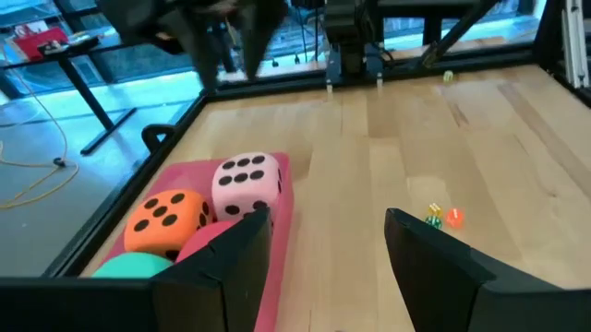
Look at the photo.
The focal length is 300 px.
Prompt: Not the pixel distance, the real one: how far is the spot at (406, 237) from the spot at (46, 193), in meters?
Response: 3.015 meters.

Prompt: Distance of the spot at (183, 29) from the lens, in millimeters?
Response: 262 millimeters.

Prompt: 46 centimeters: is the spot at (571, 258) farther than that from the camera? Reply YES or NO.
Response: NO.

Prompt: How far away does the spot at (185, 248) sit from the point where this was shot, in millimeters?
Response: 277 millimeters.

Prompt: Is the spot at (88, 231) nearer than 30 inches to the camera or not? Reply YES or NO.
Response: YES.

